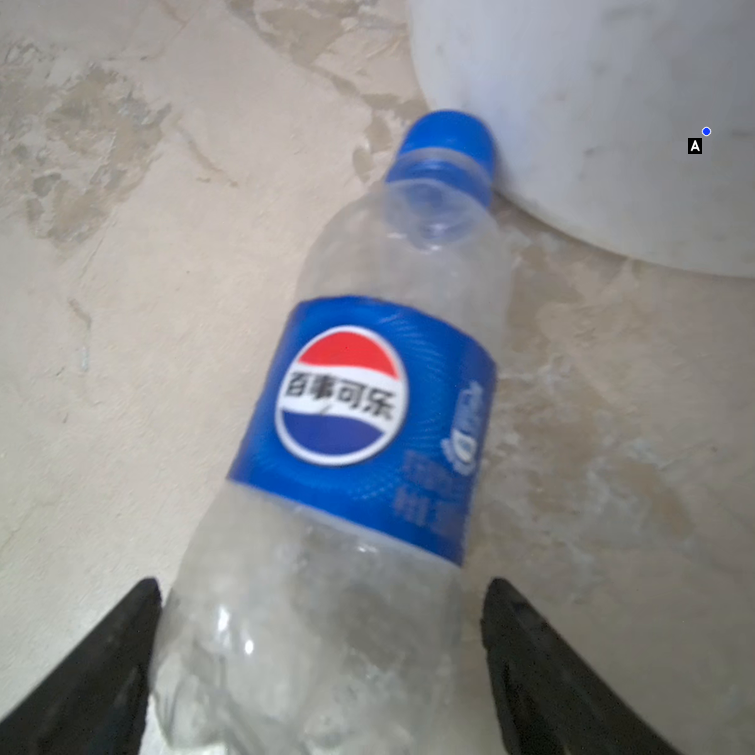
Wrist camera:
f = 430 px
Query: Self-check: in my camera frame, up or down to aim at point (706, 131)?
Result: up
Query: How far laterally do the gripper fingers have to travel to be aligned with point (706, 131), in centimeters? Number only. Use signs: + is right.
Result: 7.9
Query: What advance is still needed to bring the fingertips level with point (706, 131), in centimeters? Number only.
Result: 3.5
